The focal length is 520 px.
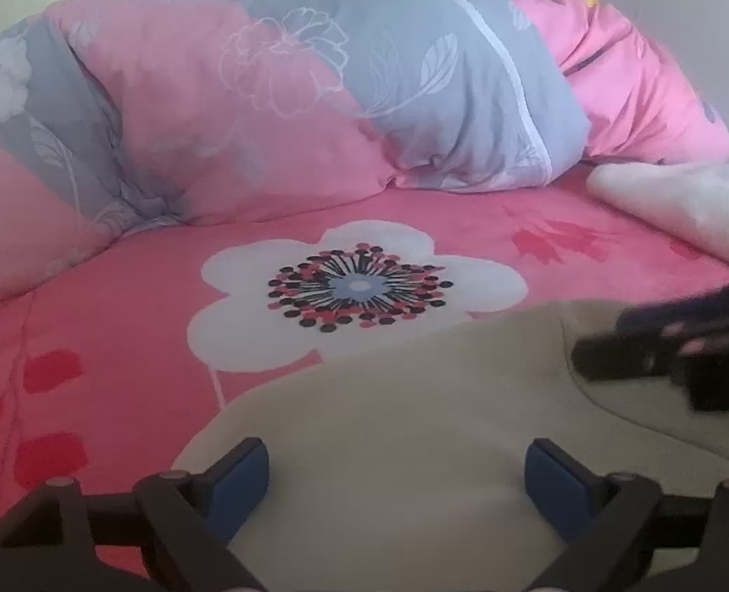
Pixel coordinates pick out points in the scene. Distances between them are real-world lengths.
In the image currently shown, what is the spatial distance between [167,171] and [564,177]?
18.32 inches

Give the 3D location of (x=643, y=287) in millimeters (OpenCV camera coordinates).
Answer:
(224, -10, 380)

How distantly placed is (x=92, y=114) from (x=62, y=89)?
0.129 ft

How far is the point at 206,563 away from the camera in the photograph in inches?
2.66

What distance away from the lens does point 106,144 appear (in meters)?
0.44

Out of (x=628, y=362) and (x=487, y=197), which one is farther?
(x=487, y=197)

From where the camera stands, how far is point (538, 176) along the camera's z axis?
57.1cm

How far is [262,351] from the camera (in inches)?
12.70

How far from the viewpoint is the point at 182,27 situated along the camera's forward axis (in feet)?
1.34

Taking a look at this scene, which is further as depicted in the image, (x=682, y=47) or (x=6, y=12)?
(x=6, y=12)

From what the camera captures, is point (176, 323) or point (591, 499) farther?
point (176, 323)

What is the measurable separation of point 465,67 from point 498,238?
0.566ft

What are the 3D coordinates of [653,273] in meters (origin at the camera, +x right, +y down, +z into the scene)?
(0.248, -0.023, 0.404)

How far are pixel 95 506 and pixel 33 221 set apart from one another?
1.336ft

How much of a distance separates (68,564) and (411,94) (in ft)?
1.55

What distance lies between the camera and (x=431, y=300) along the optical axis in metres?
0.37

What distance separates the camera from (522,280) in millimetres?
395

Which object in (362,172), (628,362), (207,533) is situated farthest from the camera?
(362,172)

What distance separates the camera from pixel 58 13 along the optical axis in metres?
0.39

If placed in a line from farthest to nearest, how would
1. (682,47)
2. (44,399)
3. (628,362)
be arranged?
(682,47) → (44,399) → (628,362)

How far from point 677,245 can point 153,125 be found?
0.52 meters

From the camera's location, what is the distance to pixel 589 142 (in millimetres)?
610

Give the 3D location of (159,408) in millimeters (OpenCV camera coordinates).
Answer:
(-116, 62, 274)
